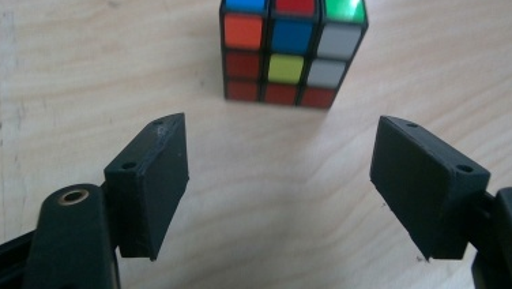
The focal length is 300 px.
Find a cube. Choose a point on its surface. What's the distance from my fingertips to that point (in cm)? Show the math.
Where the fingertips would meet: pixel (278, 145), depth ~ 11.4 cm
Cube: pixel (292, 29), depth ~ 11.3 cm
Ahead = object depth - fingertip depth = 11.3 - 11.4 = -0.1 cm
Right of the fingertips ~ 0.5 cm
Down from the fingertips ~ -4.4 cm
Straight-line distance = sqrt(ahead**2 + right**2 + down**2) = sqrt((-0.1)**2 + 0.5**2 + (-4.4)**2) = 4.4 cm
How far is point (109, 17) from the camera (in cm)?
18.6
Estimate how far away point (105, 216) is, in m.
0.061
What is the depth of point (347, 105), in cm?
15.9
